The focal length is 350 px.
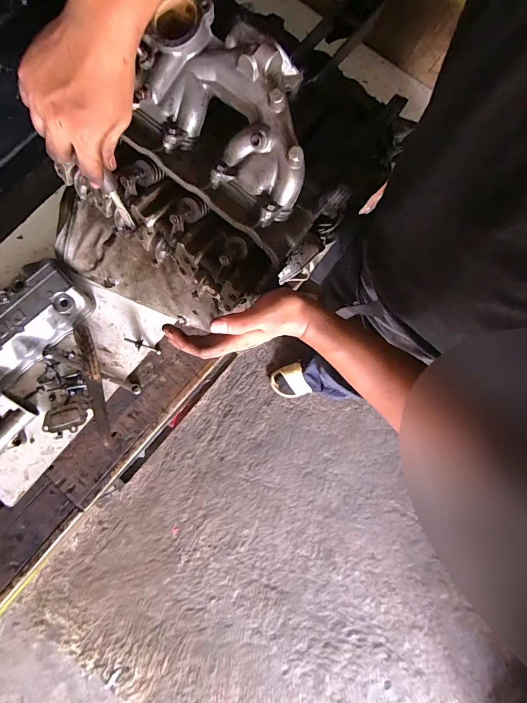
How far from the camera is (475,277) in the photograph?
0.264 metres

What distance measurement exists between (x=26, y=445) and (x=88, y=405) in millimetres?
131

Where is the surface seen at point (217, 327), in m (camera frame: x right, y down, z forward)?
(-0.047, -0.028, 0.336)

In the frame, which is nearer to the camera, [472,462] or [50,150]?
[50,150]

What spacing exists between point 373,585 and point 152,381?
114.0cm

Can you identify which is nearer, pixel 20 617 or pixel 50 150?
pixel 50 150

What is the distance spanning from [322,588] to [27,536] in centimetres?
102.4

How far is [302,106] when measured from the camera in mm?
480

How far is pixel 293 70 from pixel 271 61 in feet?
0.136

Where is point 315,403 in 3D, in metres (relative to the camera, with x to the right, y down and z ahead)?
(0.171, 0.163, 1.370)

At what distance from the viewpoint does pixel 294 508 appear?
1.338 m

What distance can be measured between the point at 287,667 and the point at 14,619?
0.875 metres

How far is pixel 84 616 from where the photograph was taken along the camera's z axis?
1209mm

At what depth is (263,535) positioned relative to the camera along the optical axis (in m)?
1.318

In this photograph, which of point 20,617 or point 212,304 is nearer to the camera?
point 212,304

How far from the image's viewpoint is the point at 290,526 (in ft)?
4.374

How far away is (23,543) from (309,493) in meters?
0.935

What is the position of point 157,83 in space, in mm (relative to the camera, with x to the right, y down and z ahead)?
(-118, -302, 337)

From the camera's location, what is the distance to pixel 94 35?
210 millimetres

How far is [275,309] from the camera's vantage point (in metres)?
0.347

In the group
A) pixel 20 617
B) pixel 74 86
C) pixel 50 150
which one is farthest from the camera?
pixel 20 617

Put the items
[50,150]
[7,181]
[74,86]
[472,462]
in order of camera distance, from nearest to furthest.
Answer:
1. [74,86]
2. [50,150]
3. [472,462]
4. [7,181]

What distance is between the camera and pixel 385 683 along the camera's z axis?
132.9 cm
